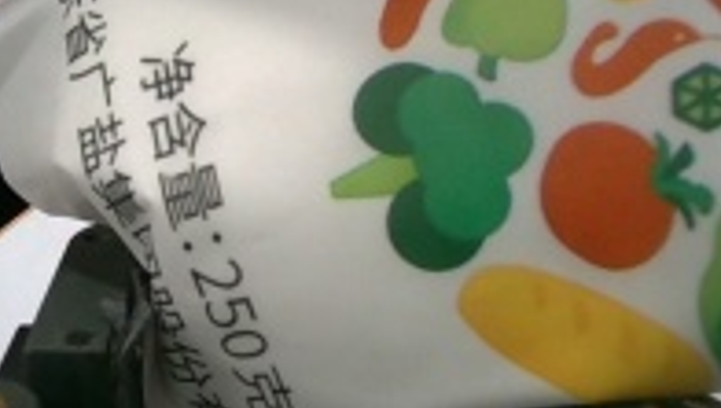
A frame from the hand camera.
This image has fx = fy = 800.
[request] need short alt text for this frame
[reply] White food packet with vegetable drawings
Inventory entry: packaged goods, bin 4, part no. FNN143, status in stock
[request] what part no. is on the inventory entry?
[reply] The part number is FNN143.
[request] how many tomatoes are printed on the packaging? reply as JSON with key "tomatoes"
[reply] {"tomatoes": 1}
[request] What is the true 3D distance from the surface at (399,292) to the white veggie-print pouch at (535,141)? Round it.
[reply] ~2 cm
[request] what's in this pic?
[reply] A close-up of a white package with Chinese text and colorful cartoon food drawings, with a dark gripper part at the lower left.
